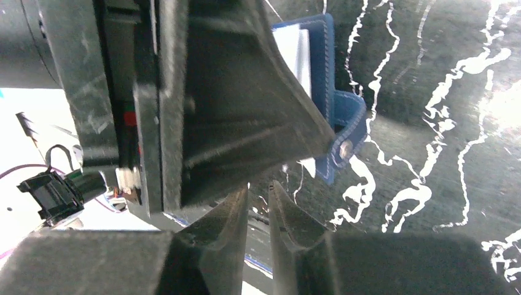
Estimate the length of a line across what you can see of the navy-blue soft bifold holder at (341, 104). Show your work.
Actual size ≈ 8.3 cm
Edges: (305, 18), (347, 162)
Size in the image = √((347 − 305)² + (162 − 18)²) = 150 px
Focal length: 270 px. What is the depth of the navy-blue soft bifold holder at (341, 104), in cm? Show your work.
Depth = focal length × actual size / size in the image = 270 × 8.3 / 150 = 14.9 cm
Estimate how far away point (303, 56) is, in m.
0.15
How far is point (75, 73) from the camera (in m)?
0.06
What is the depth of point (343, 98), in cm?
14.8
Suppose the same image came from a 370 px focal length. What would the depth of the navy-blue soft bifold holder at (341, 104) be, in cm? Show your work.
Depth = focal length × actual size / size in the image = 370 × 8.3 / 150 = 20.5 cm
